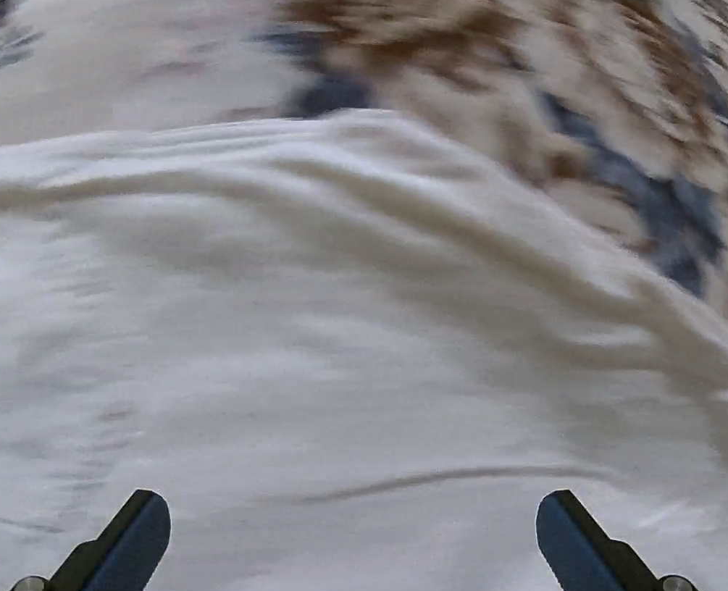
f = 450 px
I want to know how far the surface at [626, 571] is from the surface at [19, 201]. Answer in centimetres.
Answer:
27
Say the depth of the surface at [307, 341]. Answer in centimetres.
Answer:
17
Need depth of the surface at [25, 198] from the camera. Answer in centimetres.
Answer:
17
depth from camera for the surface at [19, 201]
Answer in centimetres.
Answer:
17
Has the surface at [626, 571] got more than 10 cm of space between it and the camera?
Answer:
No.
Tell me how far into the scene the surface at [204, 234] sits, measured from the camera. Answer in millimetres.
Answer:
186
